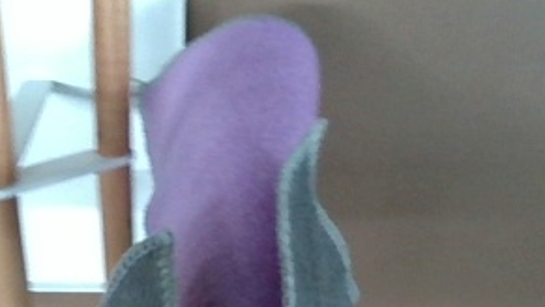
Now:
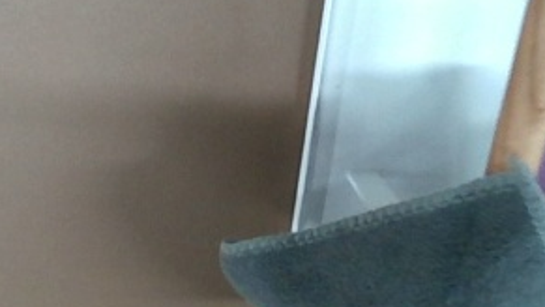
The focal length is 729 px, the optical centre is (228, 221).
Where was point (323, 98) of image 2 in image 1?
out of view
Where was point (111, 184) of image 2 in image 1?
out of view
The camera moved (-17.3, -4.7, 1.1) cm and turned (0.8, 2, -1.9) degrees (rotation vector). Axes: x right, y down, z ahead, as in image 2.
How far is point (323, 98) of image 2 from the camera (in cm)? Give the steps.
Same point in image 1: out of view, so can't triangulate
Estimated depth ≈ 33.6 cm
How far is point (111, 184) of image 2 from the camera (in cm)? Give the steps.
Same point in image 1: out of view, so can't triangulate
Estimated depth ≈ 35.0 cm
